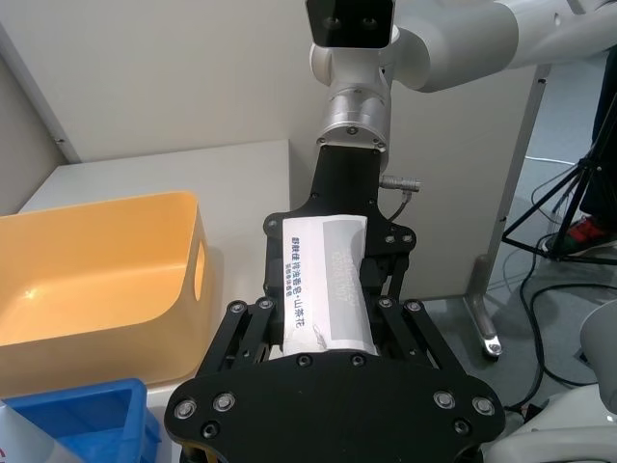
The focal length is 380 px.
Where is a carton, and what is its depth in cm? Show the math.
Pixel: (326, 280)
Edge pixels: (284, 285), (361, 284)
Size in the image = sqrt((361 - 284)^2 + (285 - 284)^2) = 77 px
True size ≈ 3.0 cm
Distance = focal length * true size / size in the image = 380 * 3.0 / 77 = 14.8 cm
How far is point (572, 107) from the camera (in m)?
2.673
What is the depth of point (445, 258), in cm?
125.3
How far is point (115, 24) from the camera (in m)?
0.693
